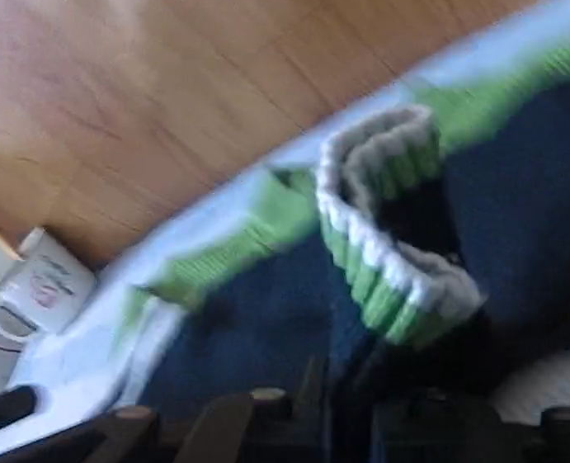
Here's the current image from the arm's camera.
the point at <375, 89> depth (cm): 45.6
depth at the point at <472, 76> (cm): 35.9
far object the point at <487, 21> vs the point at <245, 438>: point at <487, 21>
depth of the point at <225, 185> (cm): 56.4
